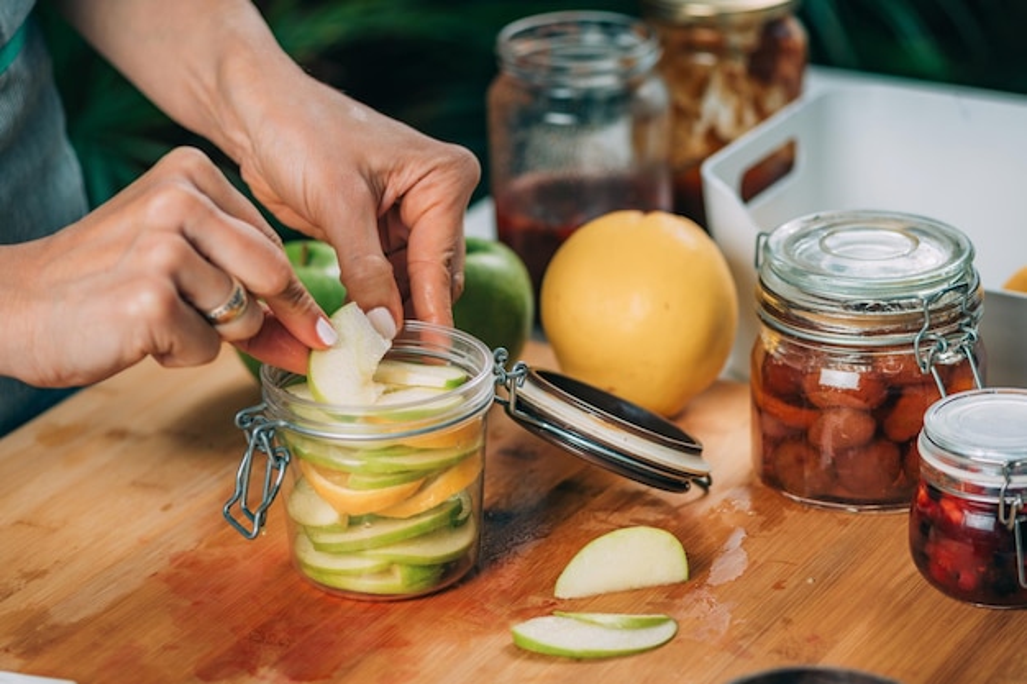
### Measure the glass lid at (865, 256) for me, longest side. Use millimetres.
That's around 96 mm.

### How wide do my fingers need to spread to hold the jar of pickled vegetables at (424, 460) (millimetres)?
113 mm

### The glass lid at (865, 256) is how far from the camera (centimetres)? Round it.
The camera is 101 cm from the glass lid at (865, 256).

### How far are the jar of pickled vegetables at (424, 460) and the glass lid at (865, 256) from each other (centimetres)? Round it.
approx 23 cm

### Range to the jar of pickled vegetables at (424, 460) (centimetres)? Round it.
That's 94 cm.

